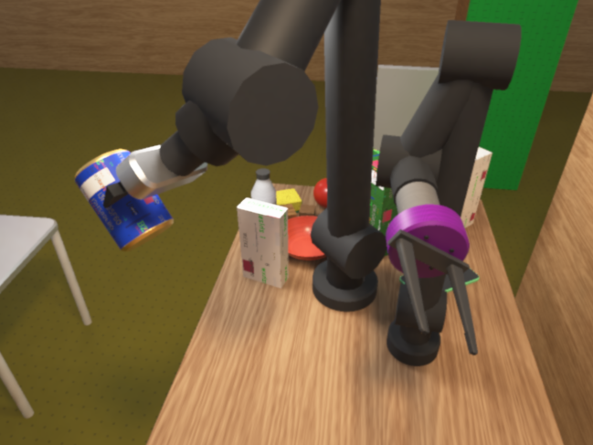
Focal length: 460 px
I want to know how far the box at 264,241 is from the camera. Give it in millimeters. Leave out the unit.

892

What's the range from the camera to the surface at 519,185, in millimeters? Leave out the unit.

2580

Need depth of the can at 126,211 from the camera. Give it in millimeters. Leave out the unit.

547

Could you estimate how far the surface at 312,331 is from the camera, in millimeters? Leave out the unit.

852

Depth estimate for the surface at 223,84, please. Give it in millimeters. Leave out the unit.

422

